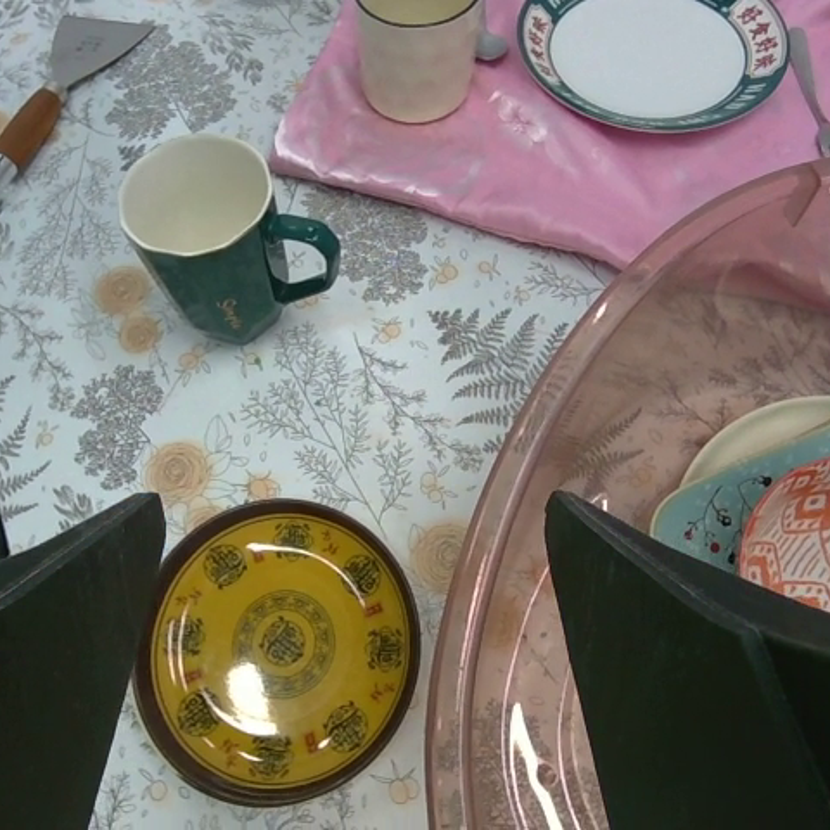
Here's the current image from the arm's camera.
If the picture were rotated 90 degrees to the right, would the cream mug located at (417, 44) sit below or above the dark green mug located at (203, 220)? below
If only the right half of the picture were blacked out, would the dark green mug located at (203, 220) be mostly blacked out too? no
